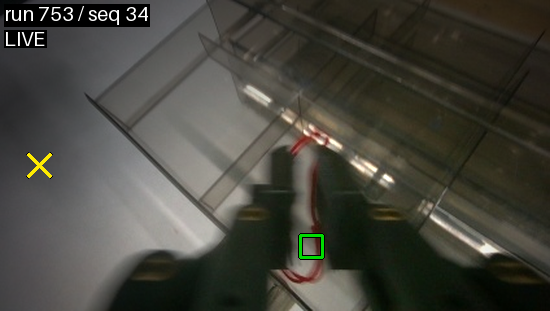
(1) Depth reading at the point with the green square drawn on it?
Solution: about 0.181 m
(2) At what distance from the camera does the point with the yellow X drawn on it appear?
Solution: about 0.235 m
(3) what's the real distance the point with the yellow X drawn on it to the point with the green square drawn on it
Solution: about 0.234 m
